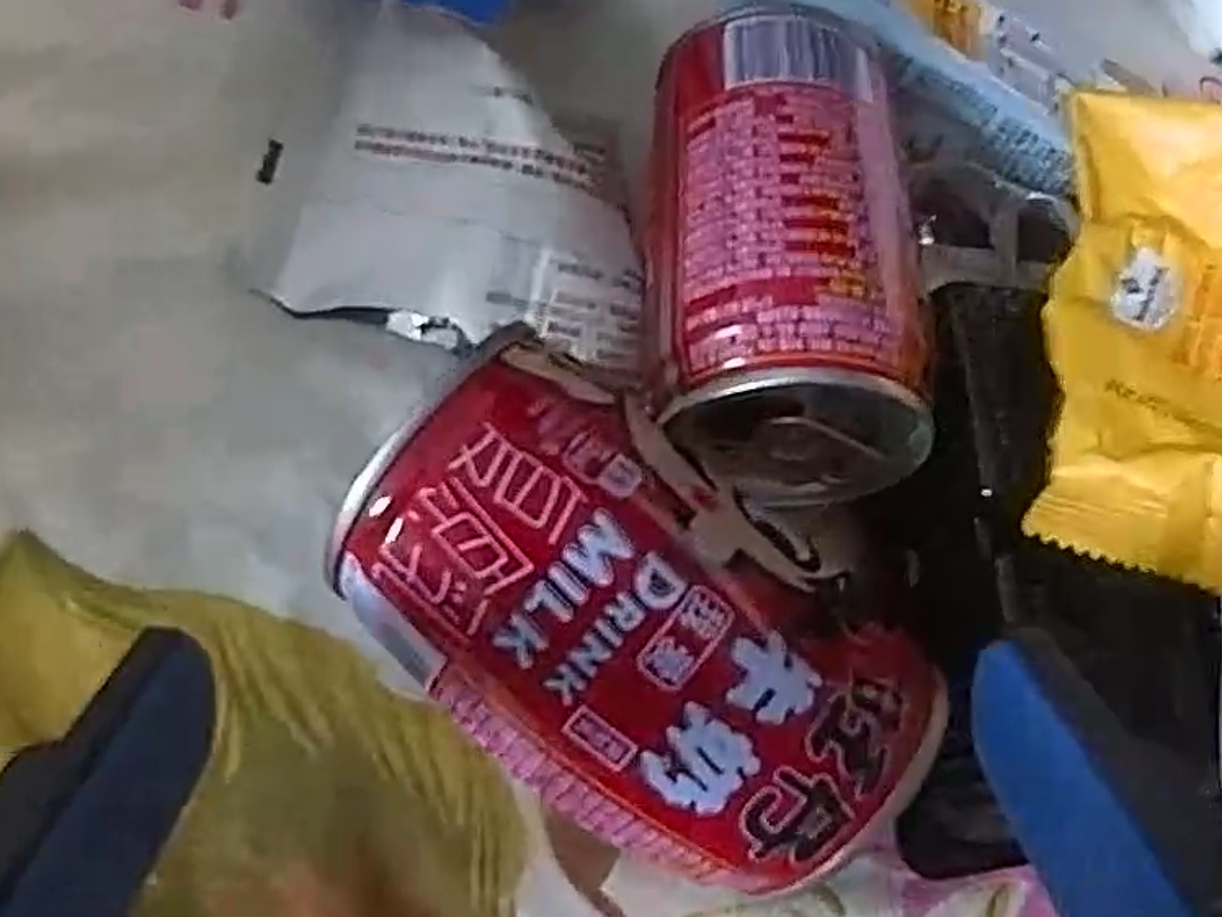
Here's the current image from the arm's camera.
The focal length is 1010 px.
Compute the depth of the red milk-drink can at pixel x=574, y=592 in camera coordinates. about 124 millimetres
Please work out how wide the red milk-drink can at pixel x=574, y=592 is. about 48 millimetres
